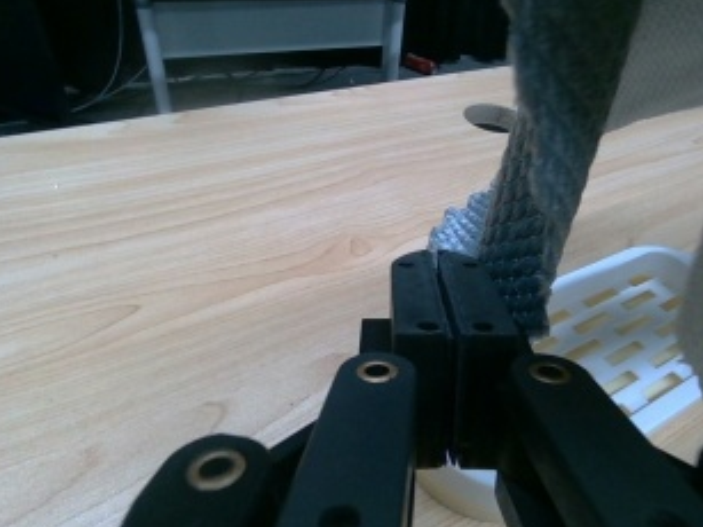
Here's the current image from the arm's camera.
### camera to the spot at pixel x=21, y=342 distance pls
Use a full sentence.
Looking through the camera, the spot at pixel x=21, y=342 is about 20.2 centimetres away.

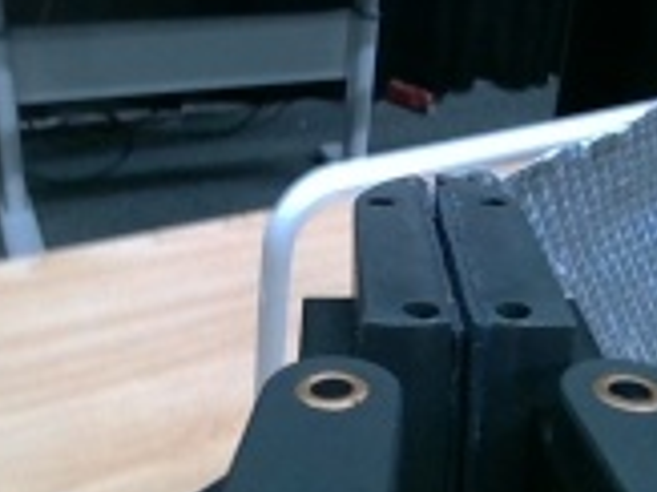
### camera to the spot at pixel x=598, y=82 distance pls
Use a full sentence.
Looking through the camera, the spot at pixel x=598, y=82 is about 152.4 centimetres away.

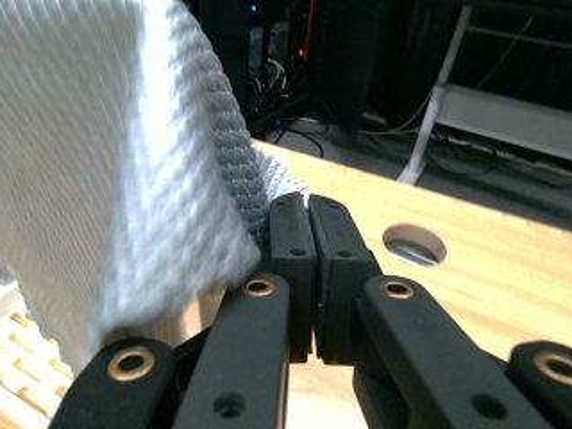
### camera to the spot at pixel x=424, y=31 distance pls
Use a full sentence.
Looking through the camera, the spot at pixel x=424, y=31 is about 165.4 centimetres away.

